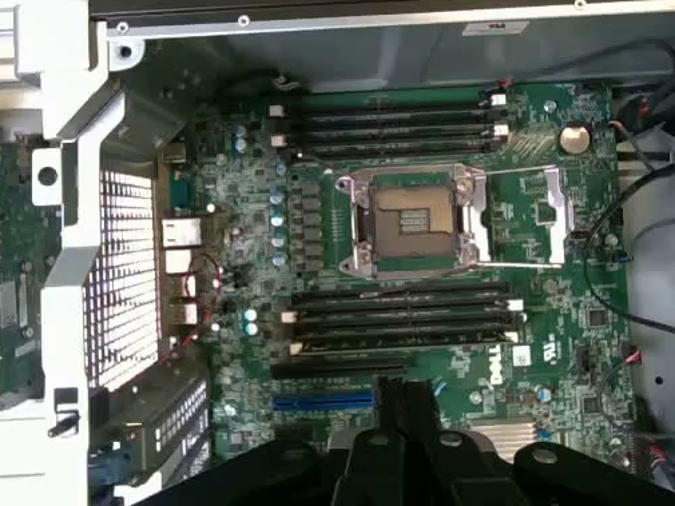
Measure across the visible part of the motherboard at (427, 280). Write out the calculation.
True size ≈ 27.6 cm
Edge pixels: (166, 287), (582, 276)
Size in the image = √((582 - 166)² + (287 - 276)²) = 416 px
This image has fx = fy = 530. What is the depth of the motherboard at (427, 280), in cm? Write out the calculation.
Depth = focal length · true size / size in the image = 530 · 27.6 / 416 = 35.2 cm
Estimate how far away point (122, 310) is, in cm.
27.6
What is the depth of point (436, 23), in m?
0.22
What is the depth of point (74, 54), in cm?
21.3
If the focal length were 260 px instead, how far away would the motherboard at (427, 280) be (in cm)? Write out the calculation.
Depth = focal length · true size / size in the image = 260 · 27.6 / 416 = 17.2 cm
